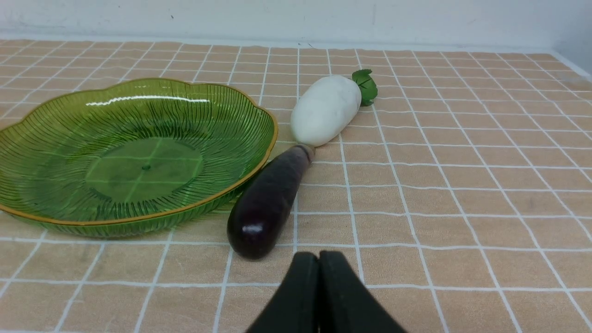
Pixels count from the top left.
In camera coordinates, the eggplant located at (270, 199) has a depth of 12.0 inches.
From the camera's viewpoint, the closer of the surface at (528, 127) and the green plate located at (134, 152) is the green plate located at (134, 152).
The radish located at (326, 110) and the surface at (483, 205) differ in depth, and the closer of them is the surface at (483, 205).
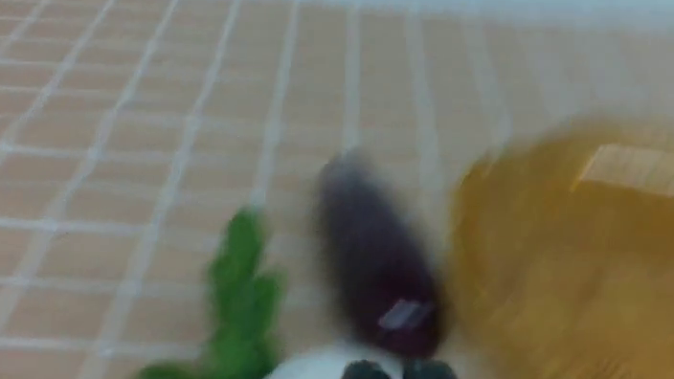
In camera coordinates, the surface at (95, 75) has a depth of 22.2 inches.
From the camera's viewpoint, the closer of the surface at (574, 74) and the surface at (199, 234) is the surface at (199, 234).
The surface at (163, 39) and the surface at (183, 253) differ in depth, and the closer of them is the surface at (183, 253).
